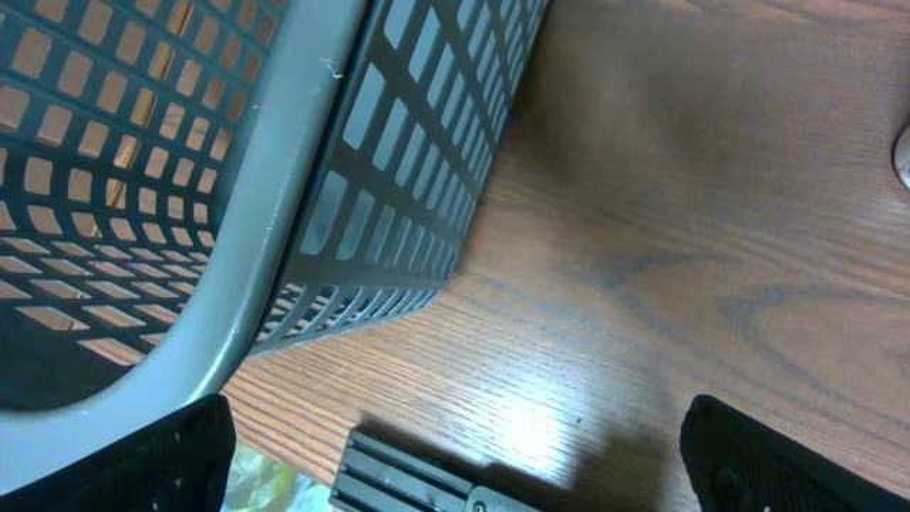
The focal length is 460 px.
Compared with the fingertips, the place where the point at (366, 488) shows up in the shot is lower.
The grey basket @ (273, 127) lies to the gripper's left.
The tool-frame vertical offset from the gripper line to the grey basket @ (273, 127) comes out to 5.3 cm up.
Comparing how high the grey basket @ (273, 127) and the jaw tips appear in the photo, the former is higher.
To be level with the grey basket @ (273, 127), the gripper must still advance 3.6 cm.
